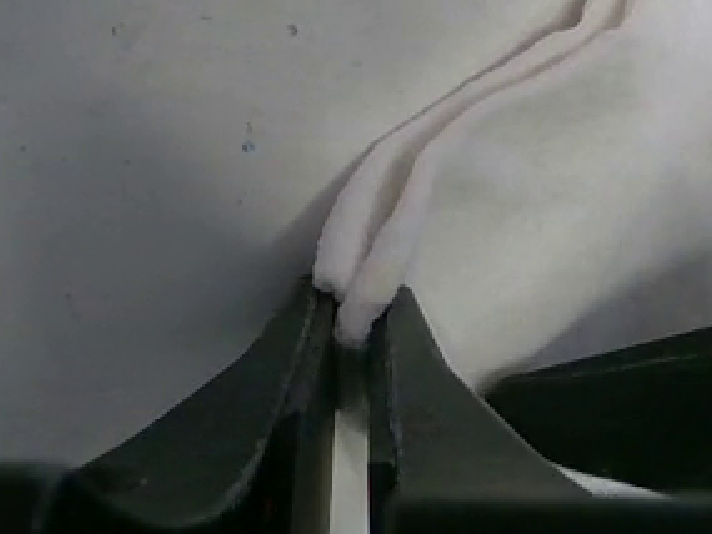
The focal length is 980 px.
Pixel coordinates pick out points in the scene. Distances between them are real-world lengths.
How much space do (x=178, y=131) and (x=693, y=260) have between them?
0.361 ft

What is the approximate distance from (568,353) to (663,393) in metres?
0.022

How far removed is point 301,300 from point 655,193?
0.264ft

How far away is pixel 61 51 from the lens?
11.7 centimetres

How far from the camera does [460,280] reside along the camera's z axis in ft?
0.539

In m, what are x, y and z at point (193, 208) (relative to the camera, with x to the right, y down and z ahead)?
(-0.022, -0.008, 0.137)

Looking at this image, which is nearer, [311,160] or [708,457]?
[311,160]

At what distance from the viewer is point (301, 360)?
0.359 feet

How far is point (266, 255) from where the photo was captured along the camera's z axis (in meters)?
0.148

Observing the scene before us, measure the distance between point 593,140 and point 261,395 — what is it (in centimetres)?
9.2

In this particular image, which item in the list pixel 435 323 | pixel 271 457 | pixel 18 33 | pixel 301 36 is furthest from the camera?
pixel 435 323

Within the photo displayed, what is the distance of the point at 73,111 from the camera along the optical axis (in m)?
0.121

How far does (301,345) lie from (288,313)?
0.048ft

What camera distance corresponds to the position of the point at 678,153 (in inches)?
7.05

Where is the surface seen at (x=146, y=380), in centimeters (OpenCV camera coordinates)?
(-3.0, 1.6, 14.5)

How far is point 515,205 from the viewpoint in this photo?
0.537 feet

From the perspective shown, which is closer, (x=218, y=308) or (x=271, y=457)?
(x=271, y=457)

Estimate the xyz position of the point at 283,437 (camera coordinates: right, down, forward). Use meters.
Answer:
(-0.006, 0.015, 0.089)

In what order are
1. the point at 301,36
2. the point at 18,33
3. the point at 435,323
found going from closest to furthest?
the point at 18,33 < the point at 301,36 < the point at 435,323

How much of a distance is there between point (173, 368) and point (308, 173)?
35 mm

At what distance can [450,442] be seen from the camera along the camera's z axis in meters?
0.087

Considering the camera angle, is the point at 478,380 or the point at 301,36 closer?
the point at 301,36

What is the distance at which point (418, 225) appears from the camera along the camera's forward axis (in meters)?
0.151
